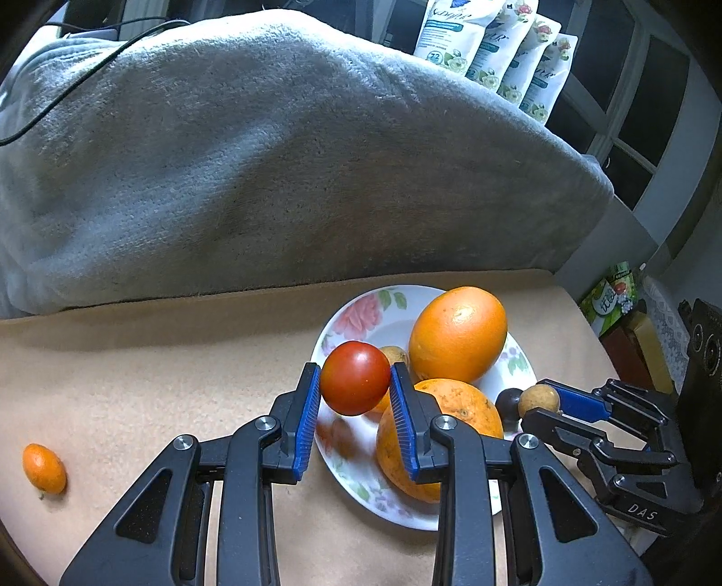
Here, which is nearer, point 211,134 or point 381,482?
point 211,134

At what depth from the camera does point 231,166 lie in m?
0.115

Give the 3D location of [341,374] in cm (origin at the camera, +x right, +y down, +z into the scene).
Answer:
(-0.6, 3.0, 10.8)

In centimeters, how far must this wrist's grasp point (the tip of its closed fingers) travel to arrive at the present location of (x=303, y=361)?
6.4

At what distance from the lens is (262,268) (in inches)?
6.69

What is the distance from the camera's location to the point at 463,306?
0.548 ft

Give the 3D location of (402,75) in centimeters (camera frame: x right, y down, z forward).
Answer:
(2.6, -12.2, 11.3)

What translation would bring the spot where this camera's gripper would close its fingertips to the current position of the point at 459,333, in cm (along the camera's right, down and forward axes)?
(6.3, -1.4, 2.8)

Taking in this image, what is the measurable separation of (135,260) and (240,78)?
11.3 centimetres

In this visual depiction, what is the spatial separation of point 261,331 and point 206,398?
0.201 feet

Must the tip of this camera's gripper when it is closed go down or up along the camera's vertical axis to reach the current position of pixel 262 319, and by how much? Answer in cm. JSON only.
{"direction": "up", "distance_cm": 2.1}

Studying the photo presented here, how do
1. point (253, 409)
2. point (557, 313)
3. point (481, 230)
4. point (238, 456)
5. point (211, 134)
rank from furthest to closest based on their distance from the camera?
point (557, 313) > point (481, 230) > point (253, 409) > point (211, 134) > point (238, 456)

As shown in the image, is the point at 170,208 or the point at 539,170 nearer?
the point at 170,208

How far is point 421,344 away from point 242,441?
12.8 centimetres

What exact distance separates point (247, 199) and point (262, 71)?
68 mm

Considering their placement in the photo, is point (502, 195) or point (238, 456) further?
point (502, 195)

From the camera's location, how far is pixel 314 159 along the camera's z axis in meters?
0.129

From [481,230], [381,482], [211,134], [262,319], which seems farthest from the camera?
[481,230]

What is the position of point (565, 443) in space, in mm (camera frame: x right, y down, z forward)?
(107, 74, 97)

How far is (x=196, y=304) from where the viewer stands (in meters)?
0.173

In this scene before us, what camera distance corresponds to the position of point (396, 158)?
0.483 ft

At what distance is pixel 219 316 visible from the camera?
0.591ft

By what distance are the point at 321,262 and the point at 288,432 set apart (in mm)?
130

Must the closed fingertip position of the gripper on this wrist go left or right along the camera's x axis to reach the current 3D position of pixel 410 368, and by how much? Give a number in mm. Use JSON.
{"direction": "right", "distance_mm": 38}

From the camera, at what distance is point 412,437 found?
0.074 meters

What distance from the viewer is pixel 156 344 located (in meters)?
0.158

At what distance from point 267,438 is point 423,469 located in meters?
0.046
